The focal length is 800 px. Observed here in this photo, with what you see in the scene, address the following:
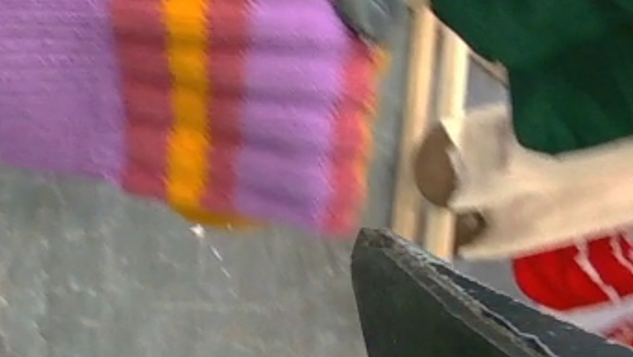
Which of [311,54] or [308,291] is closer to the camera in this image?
[311,54]

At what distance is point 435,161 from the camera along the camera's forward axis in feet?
1.848

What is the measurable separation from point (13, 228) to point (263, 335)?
17.5 centimetres

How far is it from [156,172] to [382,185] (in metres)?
0.396

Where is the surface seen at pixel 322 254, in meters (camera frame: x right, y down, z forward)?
(0.002, 0.049, 0.533)

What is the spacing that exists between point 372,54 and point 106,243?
25.5 centimetres

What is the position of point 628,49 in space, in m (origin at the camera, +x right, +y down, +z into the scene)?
(0.147, -0.064, 0.429)

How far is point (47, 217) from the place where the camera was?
1.247ft

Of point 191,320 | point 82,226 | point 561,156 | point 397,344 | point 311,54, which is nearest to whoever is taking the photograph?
point 397,344

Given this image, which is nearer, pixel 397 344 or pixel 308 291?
pixel 397 344

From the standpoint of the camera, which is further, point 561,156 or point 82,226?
point 561,156

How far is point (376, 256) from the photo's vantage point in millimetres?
140

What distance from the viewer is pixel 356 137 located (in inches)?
7.36

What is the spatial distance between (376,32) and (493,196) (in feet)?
1.174

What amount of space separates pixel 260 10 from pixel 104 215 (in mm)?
253

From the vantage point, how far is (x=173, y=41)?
0.189 metres

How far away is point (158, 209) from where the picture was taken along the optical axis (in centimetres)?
43.5

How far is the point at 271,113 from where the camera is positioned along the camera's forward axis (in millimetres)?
186

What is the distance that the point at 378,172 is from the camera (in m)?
0.591

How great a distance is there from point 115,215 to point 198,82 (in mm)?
238

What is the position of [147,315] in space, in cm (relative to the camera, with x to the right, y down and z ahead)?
(-9.0, 7.3, 41.9)

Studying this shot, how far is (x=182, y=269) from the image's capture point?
443mm

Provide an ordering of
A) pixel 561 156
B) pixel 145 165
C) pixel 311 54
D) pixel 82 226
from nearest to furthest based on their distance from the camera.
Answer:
pixel 311 54 → pixel 145 165 → pixel 82 226 → pixel 561 156
